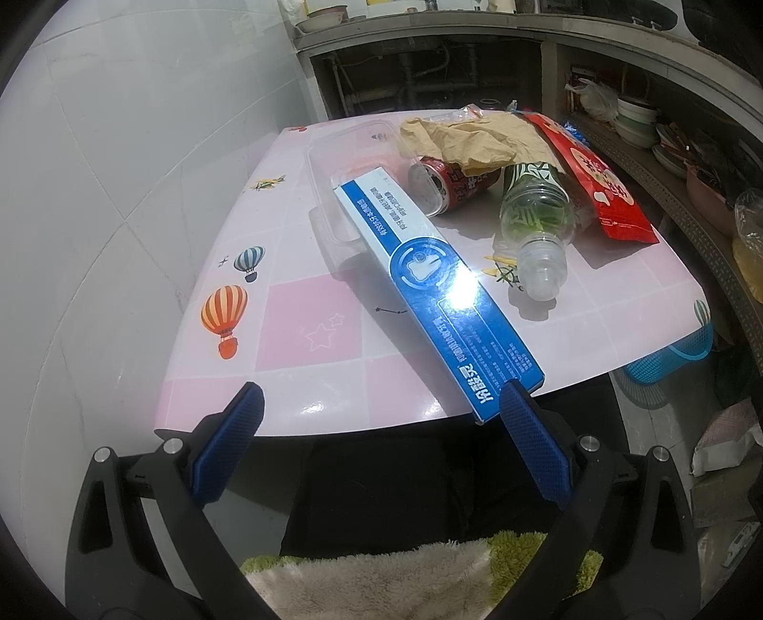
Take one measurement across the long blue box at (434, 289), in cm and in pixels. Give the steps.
Physical size ≈ 5.3 cm
Edges: (408, 307), (468, 268)
Size in the image = √((468 - 408)² + (307 - 268)²) = 72 px
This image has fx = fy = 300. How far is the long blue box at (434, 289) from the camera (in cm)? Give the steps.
Depth = focal length · physical size / size in the image = 300 · 5.3 / 72 = 22.1 cm
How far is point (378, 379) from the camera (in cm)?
21.3
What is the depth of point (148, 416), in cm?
21.5
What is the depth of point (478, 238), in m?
0.29
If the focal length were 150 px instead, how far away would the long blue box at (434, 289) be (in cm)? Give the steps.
Depth = focal length · physical size / size in the image = 150 · 5.3 / 72 = 11.0 cm
